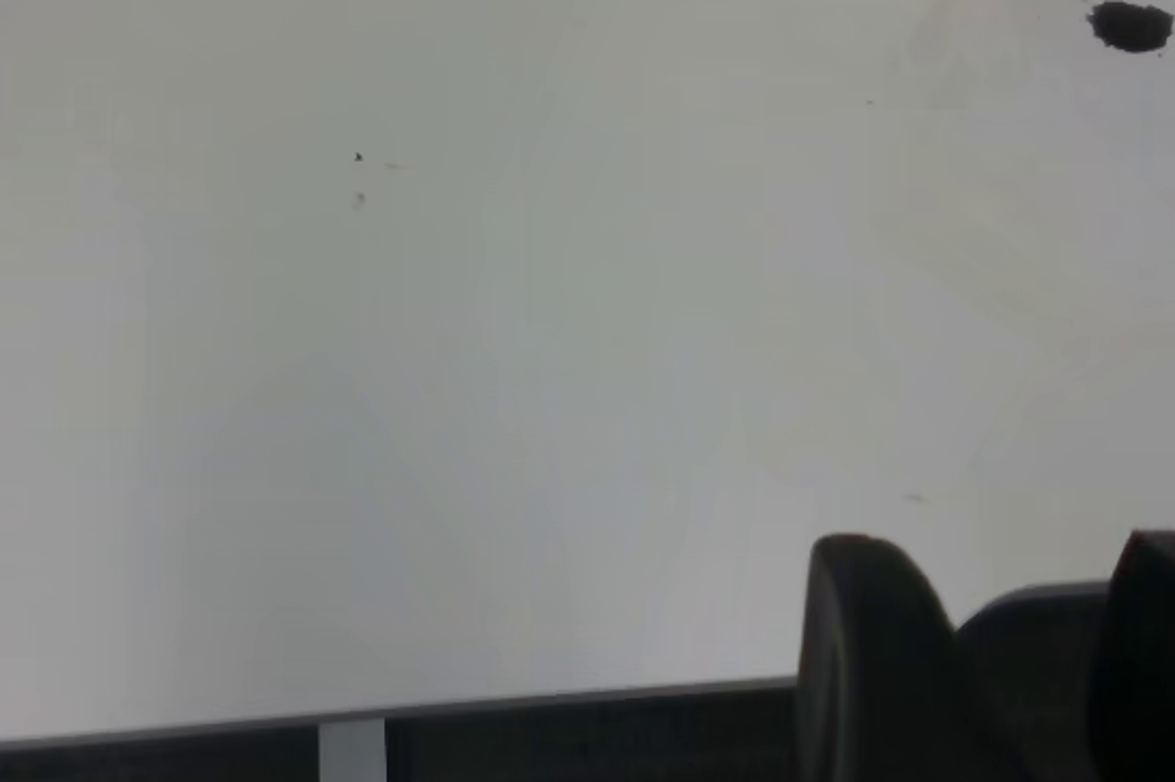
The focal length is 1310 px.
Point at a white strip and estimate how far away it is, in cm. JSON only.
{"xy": [351, 746], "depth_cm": 119.4}
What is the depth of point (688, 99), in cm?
57.6
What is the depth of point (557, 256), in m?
0.541
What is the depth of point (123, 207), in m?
0.555
